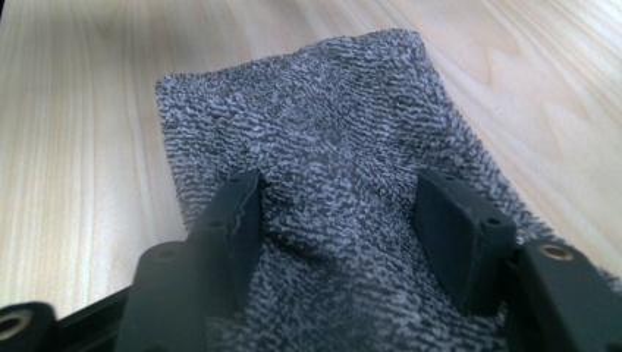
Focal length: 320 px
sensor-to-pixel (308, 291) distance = 0.08 meters
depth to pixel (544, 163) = 0.12 meters
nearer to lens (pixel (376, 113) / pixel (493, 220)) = pixel (493, 220)
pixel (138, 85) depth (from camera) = 0.17 meters
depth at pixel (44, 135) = 0.16 meters
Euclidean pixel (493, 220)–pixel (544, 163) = 0.07 meters
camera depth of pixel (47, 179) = 0.15 meters
